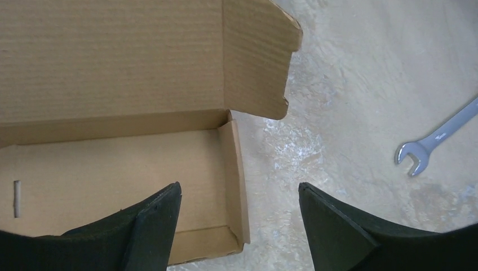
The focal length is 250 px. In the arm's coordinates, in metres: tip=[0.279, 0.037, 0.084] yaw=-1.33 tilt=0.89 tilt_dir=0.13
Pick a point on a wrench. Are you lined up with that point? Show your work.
Wrench: at (419, 149)
Going straight down, the gripper lands at: (231, 174)
Offset right in the picture ~ 0.190 m
Offset up in the picture ~ 0.022 m
Picture right, in the arm's axes = (cos(yaw), sin(yaw)) = (cos(-1.33), sin(-1.33)) = (0.238, -0.971)
Picture up, in the arm's axes = (-sin(yaw), cos(yaw)) = (0.971, 0.238)
Move = offset right * picture right + offset up * picture up = 0.190 * (0.238, -0.971) + 0.022 * (0.971, 0.238) = (0.067, -0.179) m
Goal = tip + move = (0.279, 0.037) + (0.067, -0.179) = (0.346, -0.142) m
Distance to move = sqrt(0.067**2 + (-0.179)**2) = 0.191 m
Lined up (within 0.02 m)? 0.191 >= 0.02, so no
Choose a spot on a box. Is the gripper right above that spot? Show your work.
Box: at (128, 73)
Going straight down, the gripper lands at: (231, 174)
Offset right in the picture ~ -0.063 m
Offset up in the picture ~ 0.062 m
Picture right, in the arm's axes = (cos(yaw), sin(yaw)) = (cos(-1.33), sin(-1.33)) = (0.238, -0.971)
Picture up, in the arm's axes = (-sin(yaw), cos(yaw)) = (0.971, 0.238)
Move = offset right * picture right + offset up * picture up = -0.063 * (0.238, -0.971) + 0.062 * (0.971, 0.238) = (0.045, 0.076) m
Goal = tip + move = (0.279, 0.037) + (0.045, 0.076) = (0.324, 0.113) m
Distance to move = sqrt(0.045**2 + 0.076**2) = 0.088 m
Lined up (within 0.02 m)? 0.088 >= 0.02, so no
